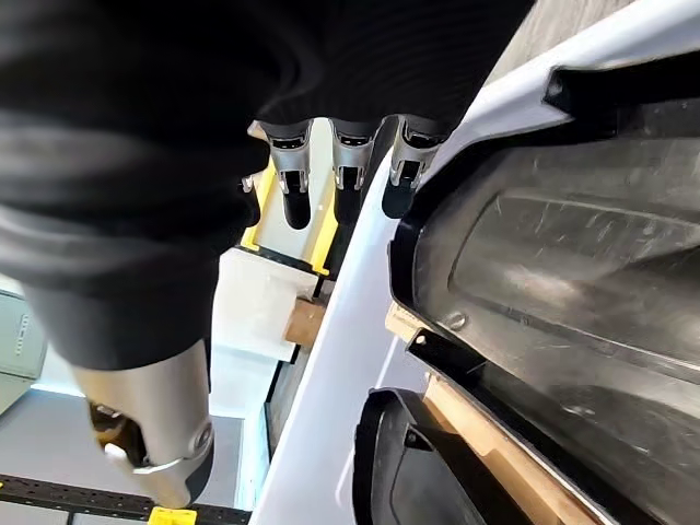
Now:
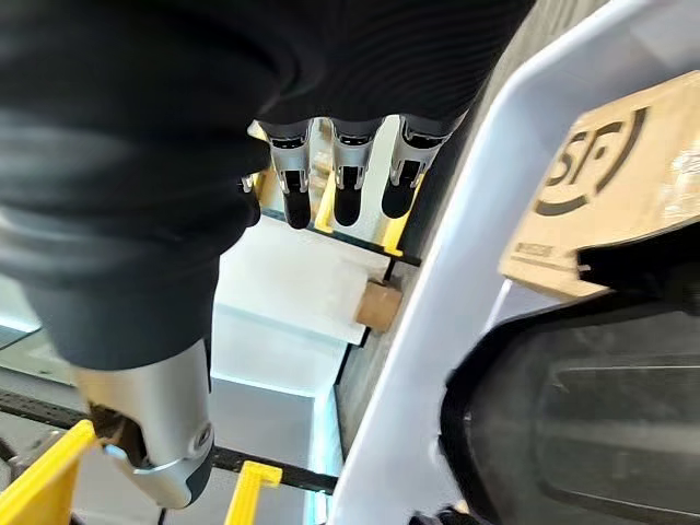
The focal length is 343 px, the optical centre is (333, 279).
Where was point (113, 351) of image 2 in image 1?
on the gripper
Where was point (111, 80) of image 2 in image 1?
on the gripper
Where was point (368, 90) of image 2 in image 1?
on the gripper
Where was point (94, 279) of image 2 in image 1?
on the gripper
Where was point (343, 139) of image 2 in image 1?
on the gripper
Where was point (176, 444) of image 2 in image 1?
on the gripper
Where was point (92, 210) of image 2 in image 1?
on the gripper
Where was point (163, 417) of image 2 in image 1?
on the gripper
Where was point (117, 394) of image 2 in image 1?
on the gripper
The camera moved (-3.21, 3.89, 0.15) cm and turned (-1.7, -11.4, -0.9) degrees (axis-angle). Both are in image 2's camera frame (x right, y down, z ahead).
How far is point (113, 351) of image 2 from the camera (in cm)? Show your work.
Match in image 1: it moves with the camera, so can't triangulate
Depth ≈ 6.3 cm
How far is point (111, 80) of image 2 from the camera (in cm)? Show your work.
Match in image 1: it moves with the camera, so can't triangulate
Depth ≈ 4.0 cm
